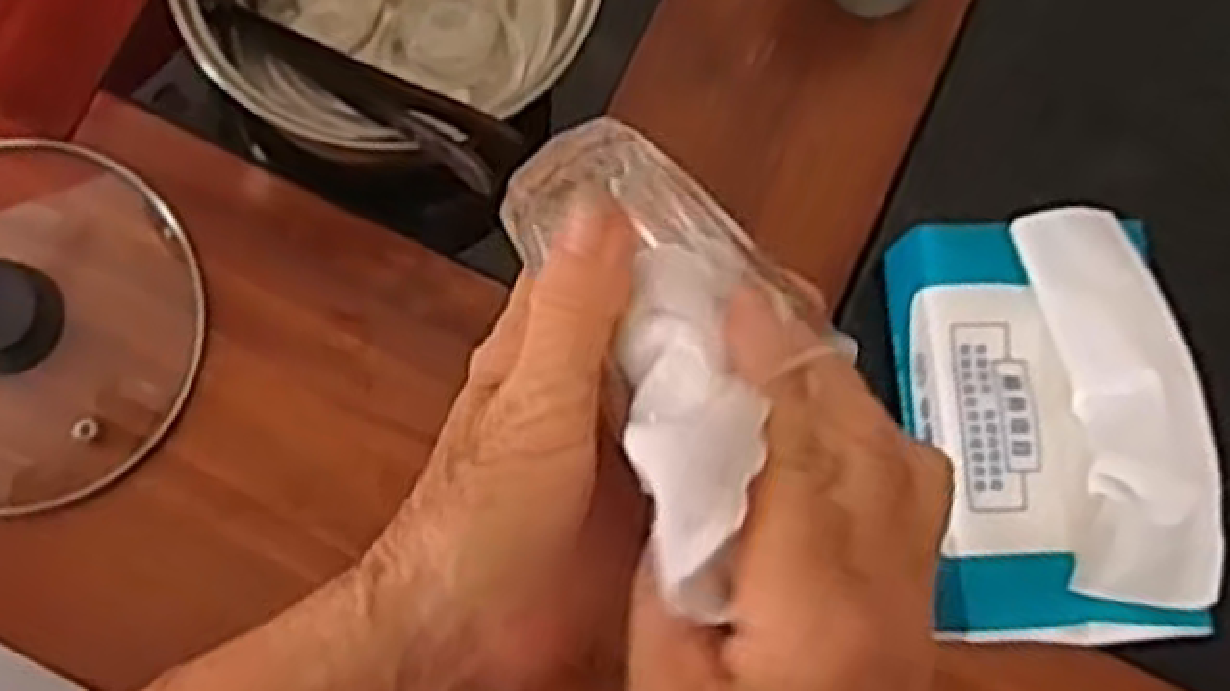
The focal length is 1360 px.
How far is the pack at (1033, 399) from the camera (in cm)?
51.2
